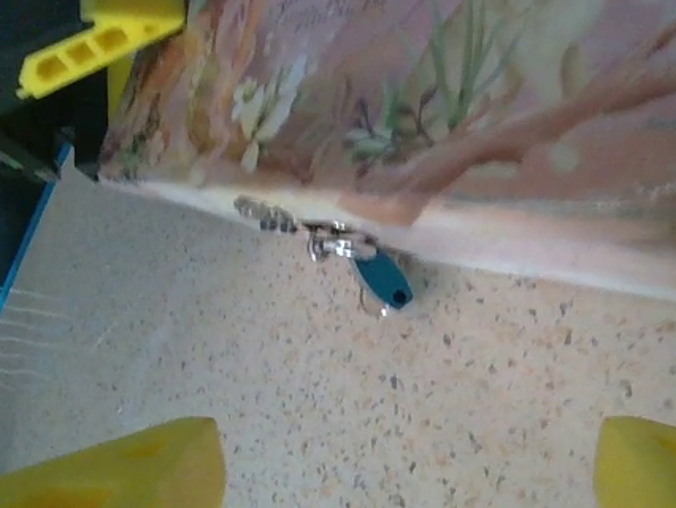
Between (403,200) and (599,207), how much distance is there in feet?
0.13

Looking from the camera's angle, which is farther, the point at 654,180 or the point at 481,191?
the point at 481,191

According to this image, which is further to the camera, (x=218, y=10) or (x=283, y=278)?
(x=283, y=278)

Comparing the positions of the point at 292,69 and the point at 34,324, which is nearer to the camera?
the point at 292,69

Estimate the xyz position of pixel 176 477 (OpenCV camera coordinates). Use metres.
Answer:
(-0.020, 0.028, 0.082)

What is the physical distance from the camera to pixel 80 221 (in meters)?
0.55

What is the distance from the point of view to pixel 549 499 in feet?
0.54

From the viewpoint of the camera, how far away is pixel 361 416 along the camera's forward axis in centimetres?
22.8

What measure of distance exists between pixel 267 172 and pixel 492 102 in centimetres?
6.8

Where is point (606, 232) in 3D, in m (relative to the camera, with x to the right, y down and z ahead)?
(0.039, -0.003, 0.086)

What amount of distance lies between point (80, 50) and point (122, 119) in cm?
3.3

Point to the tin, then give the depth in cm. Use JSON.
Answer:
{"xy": [556, 21], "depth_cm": 9.6}

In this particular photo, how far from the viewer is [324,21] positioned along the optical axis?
15.3cm

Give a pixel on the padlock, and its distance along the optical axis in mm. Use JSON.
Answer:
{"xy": [389, 280], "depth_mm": 214}

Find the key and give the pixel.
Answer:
[257, 213]

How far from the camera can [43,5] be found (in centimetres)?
21.4

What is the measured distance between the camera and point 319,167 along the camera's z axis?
138 mm

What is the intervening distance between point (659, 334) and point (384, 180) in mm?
88

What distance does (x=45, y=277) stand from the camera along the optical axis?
22.70 inches

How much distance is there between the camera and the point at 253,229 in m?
0.32
